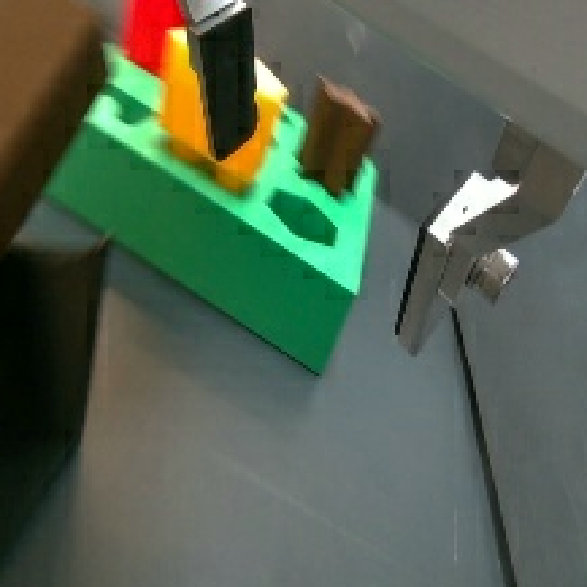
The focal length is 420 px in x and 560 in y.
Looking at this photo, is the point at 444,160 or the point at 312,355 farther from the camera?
the point at 444,160

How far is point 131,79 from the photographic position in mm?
311

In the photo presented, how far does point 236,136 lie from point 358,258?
0.427 feet

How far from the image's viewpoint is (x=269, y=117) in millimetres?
238

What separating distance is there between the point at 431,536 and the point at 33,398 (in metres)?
0.192

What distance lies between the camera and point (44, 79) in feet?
0.435

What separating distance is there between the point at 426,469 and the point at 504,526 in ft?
0.153

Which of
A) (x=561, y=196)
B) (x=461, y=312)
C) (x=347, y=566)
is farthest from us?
(x=461, y=312)

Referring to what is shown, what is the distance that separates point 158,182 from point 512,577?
25.1 centimetres

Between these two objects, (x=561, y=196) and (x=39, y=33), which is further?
(x=39, y=33)

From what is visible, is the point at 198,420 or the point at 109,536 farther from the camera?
the point at 198,420

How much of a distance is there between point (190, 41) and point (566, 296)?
33.1 centimetres

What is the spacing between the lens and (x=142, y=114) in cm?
29.4

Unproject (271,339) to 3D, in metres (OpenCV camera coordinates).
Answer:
(-0.013, 0.022, 0.263)

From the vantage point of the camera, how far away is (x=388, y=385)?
0.288m

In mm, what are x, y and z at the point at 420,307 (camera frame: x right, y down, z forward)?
(35, 3, 115)

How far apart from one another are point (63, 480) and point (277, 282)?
0.435 feet

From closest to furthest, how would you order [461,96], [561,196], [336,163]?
1. [561,196]
2. [336,163]
3. [461,96]

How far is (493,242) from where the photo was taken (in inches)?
3.76

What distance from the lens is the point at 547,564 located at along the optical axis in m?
0.207

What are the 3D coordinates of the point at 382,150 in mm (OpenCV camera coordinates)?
(110, -133, 522)

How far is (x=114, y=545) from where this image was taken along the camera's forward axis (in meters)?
0.152

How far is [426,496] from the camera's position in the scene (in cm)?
23.4
